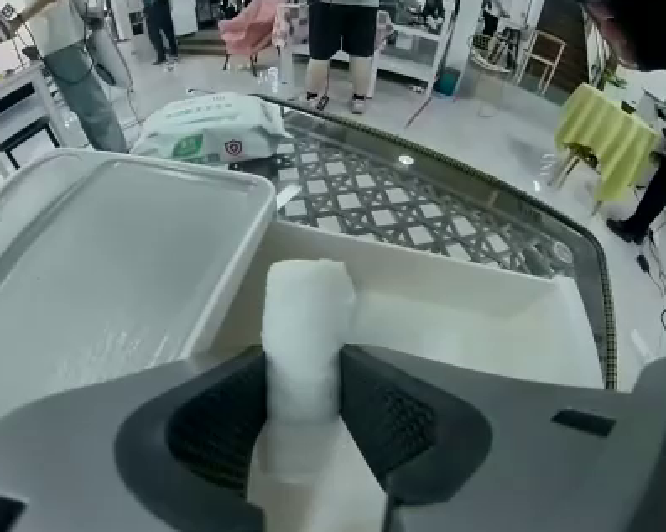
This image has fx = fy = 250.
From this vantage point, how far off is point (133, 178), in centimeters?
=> 13.0cm.
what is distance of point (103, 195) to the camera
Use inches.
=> 4.7in.
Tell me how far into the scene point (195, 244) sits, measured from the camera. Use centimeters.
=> 11.2cm.
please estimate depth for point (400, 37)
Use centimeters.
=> 250.8cm.
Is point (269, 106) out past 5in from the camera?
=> Yes.
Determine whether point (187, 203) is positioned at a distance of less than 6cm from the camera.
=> No.
